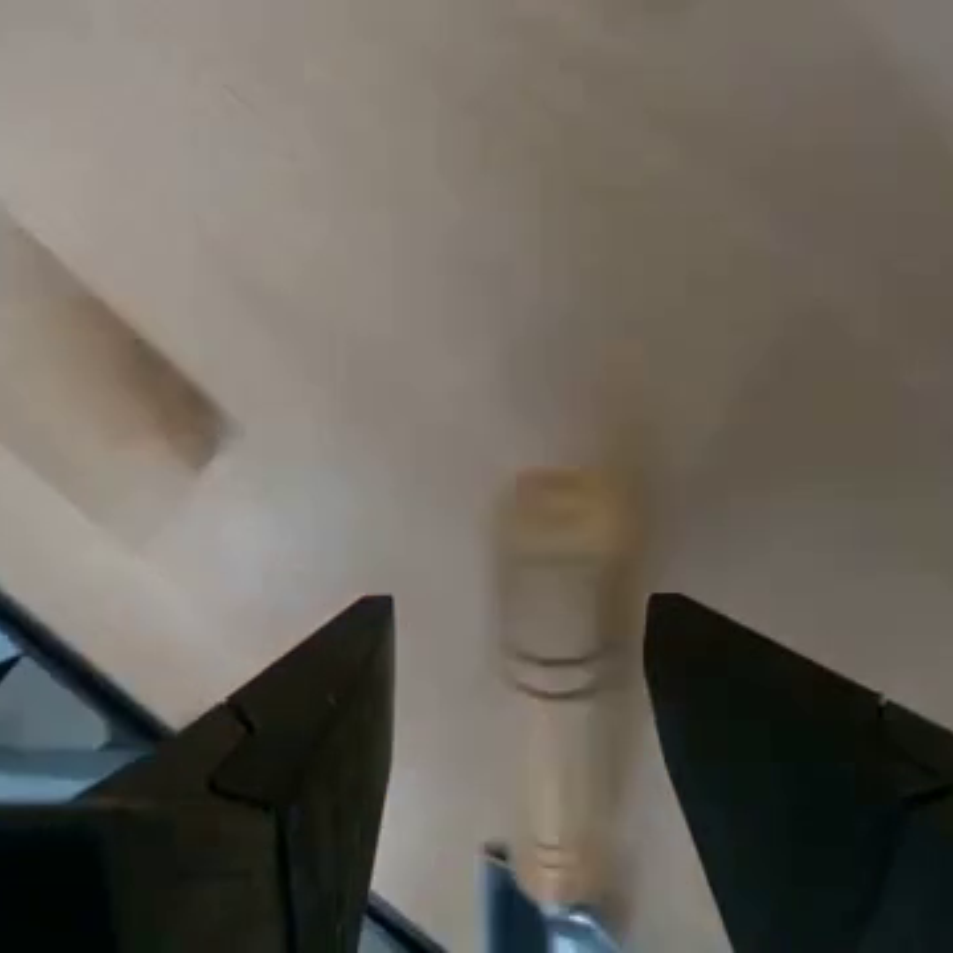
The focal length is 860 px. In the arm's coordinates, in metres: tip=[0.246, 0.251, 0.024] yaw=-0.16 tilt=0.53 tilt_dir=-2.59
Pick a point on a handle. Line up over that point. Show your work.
Handle: pixel (557, 636)
Where the gripper would land: (569, 526)
Offset right in the picture ~ 0.002 m
Offset up in the picture ~ -0.022 m
Picture right, in the arm's axes = (cos(yaw), sin(yaw)) = (cos(-0.16), sin(-0.16)) = (0.987, -0.159)
Picture up, in the arm's axes = (-sin(yaw), cos(yaw)) = (0.159, 0.987)
Move = offset right * picture right + offset up * picture up = 0.002 * (0.987, -0.159) + (-0.022) * (0.159, 0.987) = (-0.002, -0.022) m
Goal = tip + move = (0.246, 0.251) + (-0.002, -0.022) = (0.244, 0.229) m
Length of the move = sqrt((-0.002)**2 + (-0.022)**2) = 0.022 m
Lined up to begin with (within 0.02 m)? 0.022 >= 0.02, so no
